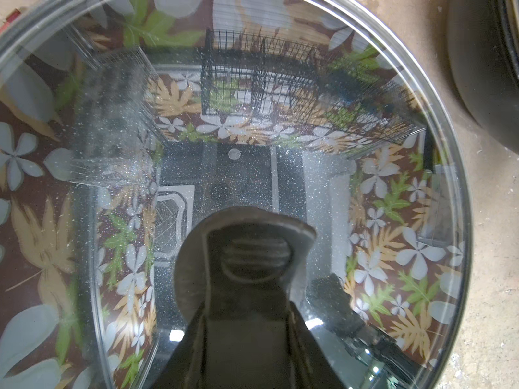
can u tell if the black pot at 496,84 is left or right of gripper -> right
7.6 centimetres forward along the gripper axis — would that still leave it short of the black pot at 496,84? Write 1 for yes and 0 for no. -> 1
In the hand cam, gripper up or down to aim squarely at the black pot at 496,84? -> up
